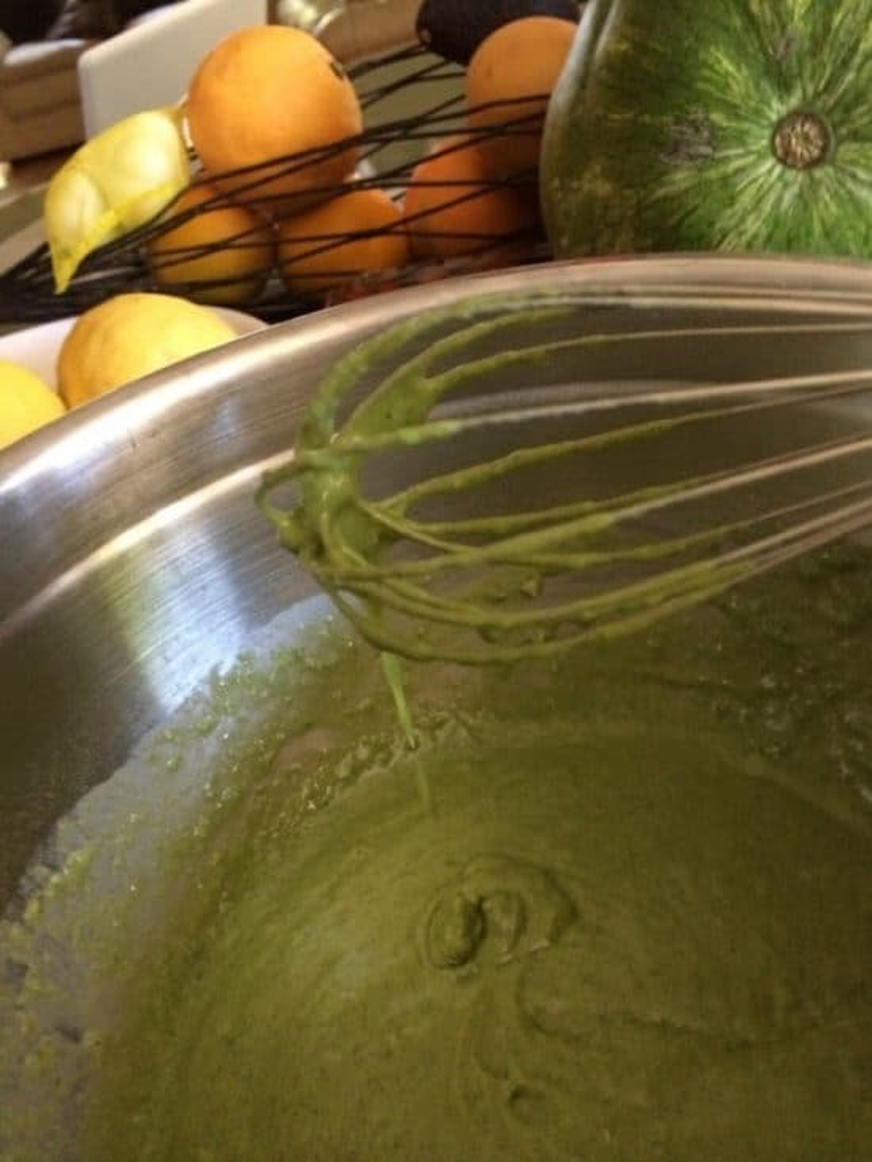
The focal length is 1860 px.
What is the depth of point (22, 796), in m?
0.653
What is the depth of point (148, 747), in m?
0.689
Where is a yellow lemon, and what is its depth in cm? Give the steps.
Position in the image: (113, 186)
Edges: (51, 260), (181, 114)
Size in pixels = √((181 − 51)² + (260 − 114)²) = 195 px
Physical size ≈ 8.5 cm
Distance = focal length × physical size ÷ size in pixels = 1860 × 8.5 ÷ 195 = 81.1 cm
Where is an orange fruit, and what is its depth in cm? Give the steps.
Position in the image: (273, 116)
Edges: (233, 32), (316, 200)
Size in pixels = √((316 − 233)² + (200 − 32)²) = 187 px
Physical size ≈ 8.1 cm
Distance = focal length × physical size ÷ size in pixels = 1860 × 8.1 ÷ 187 = 80.6 cm
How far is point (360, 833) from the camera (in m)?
0.705
